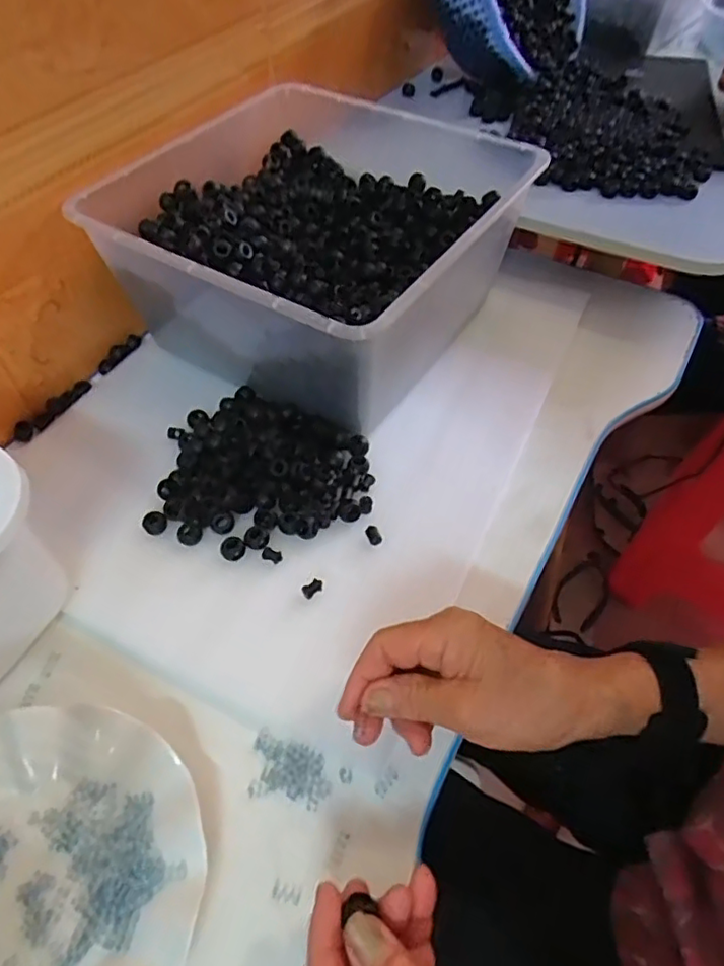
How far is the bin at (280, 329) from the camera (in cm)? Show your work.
Edges: (69, 198), (446, 351)
Real span ≈ 37.4 cm
Span in the image = √((446 - 69)² + (351 - 198)²) = 407 px
Focal length ≈ 600 px
Depth = focal length × real span / span in the image = 600 × 37.4 / 407 = 55.1 cm
